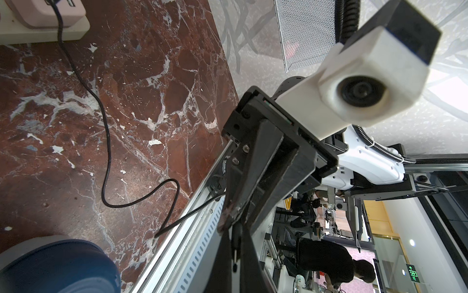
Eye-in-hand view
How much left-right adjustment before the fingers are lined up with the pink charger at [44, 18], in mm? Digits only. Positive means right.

-177

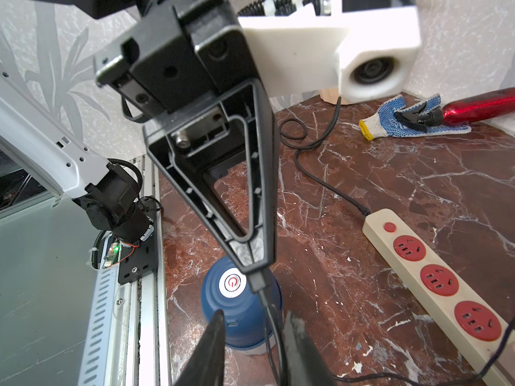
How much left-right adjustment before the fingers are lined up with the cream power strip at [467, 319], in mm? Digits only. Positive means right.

+228

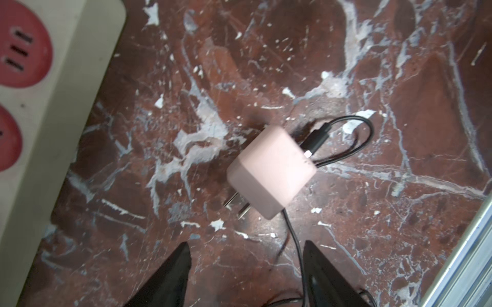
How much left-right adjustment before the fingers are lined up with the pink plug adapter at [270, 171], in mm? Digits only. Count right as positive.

+16

